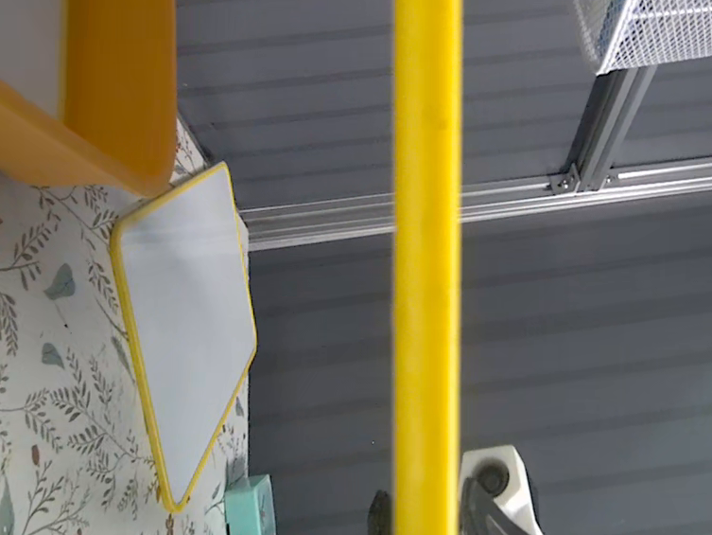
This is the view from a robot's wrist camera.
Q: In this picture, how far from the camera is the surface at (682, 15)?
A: 14.7 inches
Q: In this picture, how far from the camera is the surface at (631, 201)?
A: 32.1 inches
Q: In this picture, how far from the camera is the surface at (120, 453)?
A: 17.0 inches
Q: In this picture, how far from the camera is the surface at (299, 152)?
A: 29.1 inches
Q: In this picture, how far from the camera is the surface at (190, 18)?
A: 21.2 inches
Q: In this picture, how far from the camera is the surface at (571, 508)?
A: 27.8 inches
